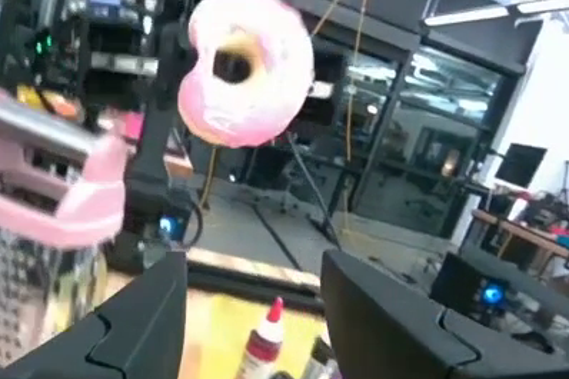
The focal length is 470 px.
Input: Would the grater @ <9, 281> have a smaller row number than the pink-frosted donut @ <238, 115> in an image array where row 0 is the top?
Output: No.
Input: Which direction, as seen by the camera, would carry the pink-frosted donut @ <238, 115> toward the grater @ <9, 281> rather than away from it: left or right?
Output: Left.
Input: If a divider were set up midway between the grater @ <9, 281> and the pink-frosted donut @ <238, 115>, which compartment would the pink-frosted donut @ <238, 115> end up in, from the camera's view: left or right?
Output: Right.
